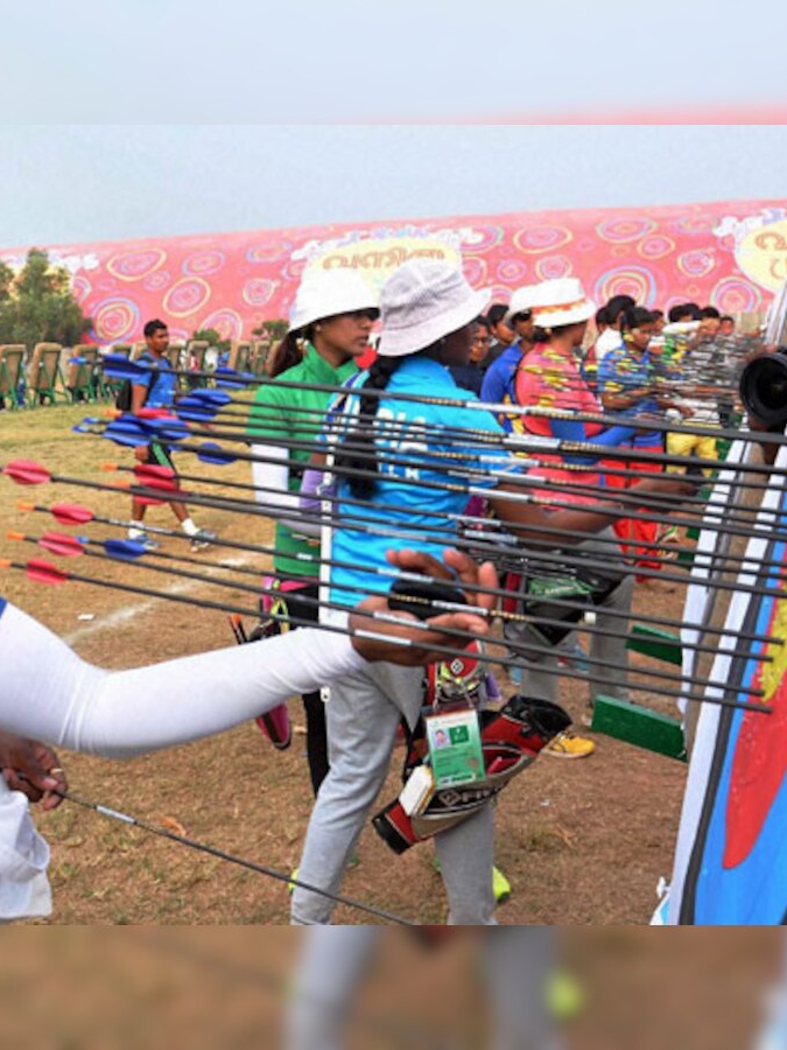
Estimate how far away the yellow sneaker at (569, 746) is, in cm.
332.8
